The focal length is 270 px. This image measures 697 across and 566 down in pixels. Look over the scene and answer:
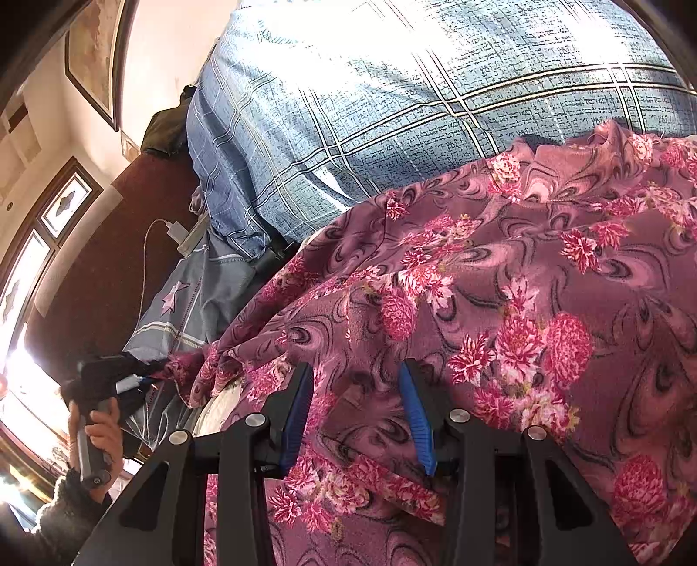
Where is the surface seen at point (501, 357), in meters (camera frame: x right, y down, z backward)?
(0.055, 0.022, -0.087)

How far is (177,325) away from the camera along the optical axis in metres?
0.41

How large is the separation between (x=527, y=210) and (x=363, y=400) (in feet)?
0.43

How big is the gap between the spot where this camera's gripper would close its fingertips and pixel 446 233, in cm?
9.9

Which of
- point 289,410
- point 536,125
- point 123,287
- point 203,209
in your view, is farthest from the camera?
point 203,209

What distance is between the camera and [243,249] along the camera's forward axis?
0.47 metres

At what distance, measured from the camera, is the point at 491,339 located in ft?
0.31

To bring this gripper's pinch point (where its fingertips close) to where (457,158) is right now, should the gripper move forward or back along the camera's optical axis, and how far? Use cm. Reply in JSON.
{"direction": "forward", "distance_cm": 7.2}

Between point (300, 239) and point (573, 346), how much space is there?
0.40 meters

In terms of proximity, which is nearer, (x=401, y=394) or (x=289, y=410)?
(x=289, y=410)

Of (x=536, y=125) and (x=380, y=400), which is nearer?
(x=380, y=400)

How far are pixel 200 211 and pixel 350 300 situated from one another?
67.2cm

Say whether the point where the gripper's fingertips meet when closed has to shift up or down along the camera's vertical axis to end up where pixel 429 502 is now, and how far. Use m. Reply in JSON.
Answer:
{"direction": "down", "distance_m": 0.032}

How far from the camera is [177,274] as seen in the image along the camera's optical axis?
521 millimetres

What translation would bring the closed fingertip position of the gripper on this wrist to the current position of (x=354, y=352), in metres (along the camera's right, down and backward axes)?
(0.000, -0.010, -0.001)

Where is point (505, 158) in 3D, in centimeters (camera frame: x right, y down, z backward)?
(11.2, -10.3, -15.4)

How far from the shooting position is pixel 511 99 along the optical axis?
135 mm

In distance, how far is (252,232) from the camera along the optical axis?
0.45m

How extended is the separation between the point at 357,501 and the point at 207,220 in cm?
68.8

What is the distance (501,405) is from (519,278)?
0.05 m

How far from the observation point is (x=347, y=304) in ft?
0.48

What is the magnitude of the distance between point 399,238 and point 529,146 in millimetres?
127

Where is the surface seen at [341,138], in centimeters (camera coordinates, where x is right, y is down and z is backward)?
(-1.2, -17.2, -25.3)

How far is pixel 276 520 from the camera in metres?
0.09

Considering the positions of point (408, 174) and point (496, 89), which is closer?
point (496, 89)

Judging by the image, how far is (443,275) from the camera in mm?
120

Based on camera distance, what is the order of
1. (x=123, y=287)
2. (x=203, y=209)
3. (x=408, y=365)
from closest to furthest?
(x=408, y=365) → (x=123, y=287) → (x=203, y=209)
